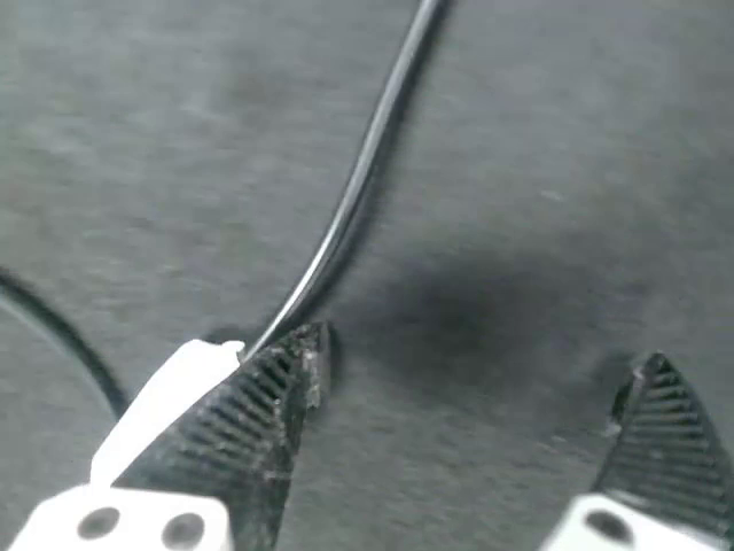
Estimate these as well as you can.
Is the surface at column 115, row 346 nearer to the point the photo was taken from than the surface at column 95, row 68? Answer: no
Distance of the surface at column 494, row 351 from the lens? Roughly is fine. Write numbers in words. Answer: thirteen centimetres
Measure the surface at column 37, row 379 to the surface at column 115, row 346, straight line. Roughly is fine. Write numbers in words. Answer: three centimetres
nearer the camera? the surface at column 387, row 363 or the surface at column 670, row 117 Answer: the surface at column 670, row 117
